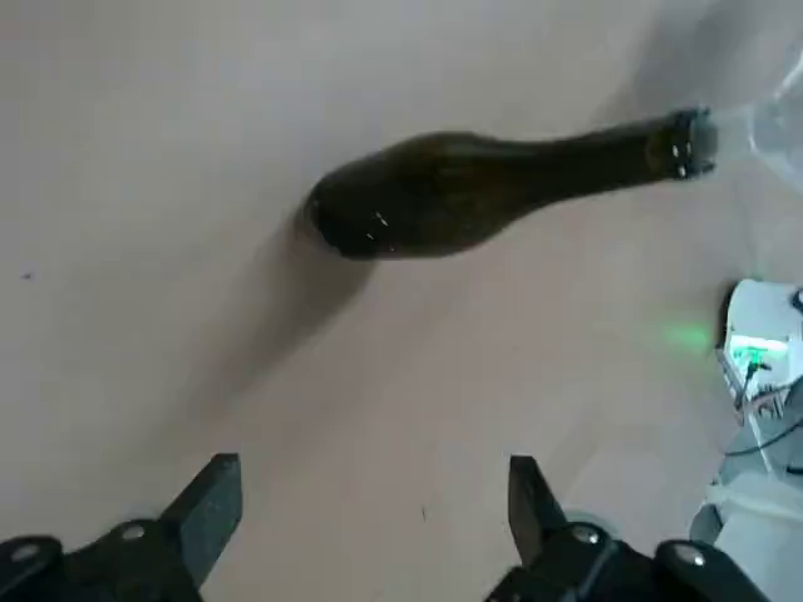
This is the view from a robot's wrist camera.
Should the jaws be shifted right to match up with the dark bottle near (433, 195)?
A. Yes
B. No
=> A.
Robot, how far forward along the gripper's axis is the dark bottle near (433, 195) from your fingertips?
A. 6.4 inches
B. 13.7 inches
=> A.
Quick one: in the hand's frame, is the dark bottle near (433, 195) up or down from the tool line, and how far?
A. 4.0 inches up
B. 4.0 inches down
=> A.
